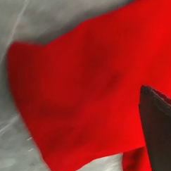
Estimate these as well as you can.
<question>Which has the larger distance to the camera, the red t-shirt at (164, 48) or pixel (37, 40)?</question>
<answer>That's the red t-shirt at (164, 48).</answer>
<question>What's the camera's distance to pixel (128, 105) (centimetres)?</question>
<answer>20.5cm from the camera.</answer>
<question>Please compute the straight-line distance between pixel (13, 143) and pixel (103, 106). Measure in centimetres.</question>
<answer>I'd say 6.7cm.</answer>
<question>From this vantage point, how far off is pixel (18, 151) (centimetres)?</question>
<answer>About 19.5cm.</answer>
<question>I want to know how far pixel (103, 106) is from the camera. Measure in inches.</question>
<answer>It's 7.8in away.</answer>
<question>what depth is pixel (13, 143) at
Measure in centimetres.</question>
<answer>Its depth is about 18.9cm.</answer>
